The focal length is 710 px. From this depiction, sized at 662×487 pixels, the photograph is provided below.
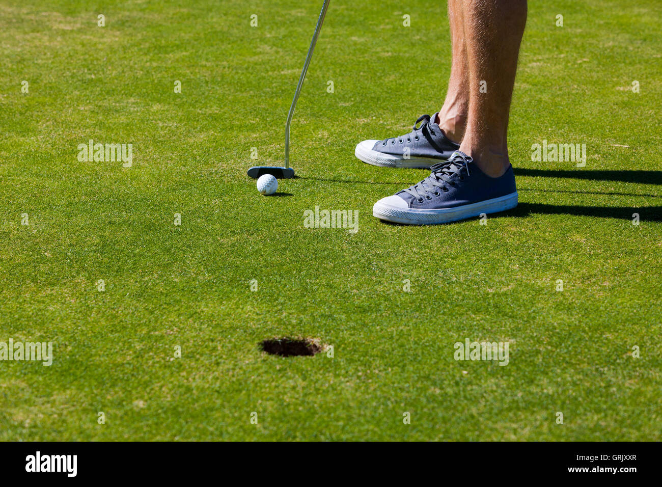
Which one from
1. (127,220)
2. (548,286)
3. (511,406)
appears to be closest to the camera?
(511,406)

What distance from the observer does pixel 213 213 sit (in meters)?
3.02

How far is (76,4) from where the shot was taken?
6.73 m

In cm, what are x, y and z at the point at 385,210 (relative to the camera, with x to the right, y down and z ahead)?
(23, -14, 294)

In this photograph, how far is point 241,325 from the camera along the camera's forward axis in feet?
7.24

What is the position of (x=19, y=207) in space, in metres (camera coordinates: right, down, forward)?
(-1.36, -0.16, 3.08)

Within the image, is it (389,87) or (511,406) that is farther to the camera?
(389,87)

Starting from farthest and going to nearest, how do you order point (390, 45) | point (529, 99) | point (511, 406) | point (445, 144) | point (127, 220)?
1. point (390, 45)
2. point (529, 99)
3. point (445, 144)
4. point (127, 220)
5. point (511, 406)

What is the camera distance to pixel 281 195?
126 inches

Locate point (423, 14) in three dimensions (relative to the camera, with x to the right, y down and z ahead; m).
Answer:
(0.84, -2.08, 6.43)

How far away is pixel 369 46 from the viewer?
18.2 ft

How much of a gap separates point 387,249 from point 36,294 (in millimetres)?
1276

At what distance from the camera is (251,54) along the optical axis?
5383 millimetres

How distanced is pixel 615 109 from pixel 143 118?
281 cm

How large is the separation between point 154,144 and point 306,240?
1411 millimetres

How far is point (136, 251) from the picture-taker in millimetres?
2697

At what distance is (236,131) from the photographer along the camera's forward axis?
399 centimetres

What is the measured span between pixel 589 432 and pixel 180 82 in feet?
12.3

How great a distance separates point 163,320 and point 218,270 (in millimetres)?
371

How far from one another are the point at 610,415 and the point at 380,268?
101cm

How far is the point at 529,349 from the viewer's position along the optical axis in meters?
2.08

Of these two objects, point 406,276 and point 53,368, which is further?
point 406,276

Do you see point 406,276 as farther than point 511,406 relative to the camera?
Yes
